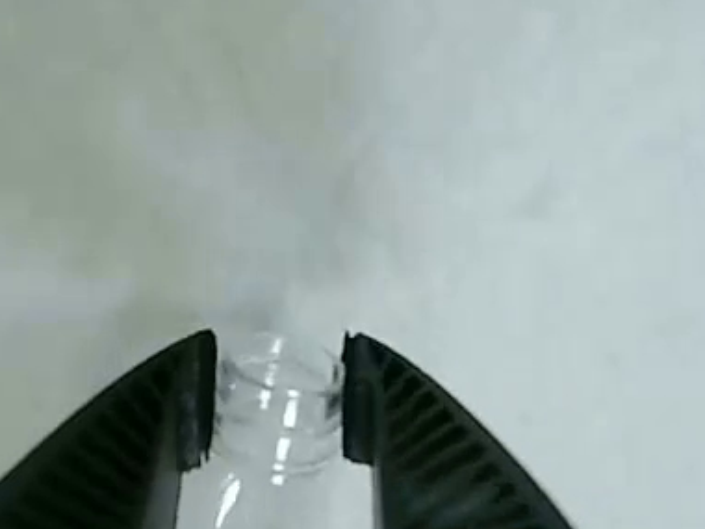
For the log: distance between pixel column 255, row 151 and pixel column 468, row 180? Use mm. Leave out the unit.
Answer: 39
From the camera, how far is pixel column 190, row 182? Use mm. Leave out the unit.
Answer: 141
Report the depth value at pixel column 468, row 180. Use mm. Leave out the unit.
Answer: 151
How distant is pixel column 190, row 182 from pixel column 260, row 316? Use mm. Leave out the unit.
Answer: 27
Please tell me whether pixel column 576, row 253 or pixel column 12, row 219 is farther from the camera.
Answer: pixel column 576, row 253
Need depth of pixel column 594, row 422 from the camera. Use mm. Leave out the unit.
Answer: 168
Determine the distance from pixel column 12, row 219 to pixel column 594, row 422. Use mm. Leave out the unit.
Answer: 116
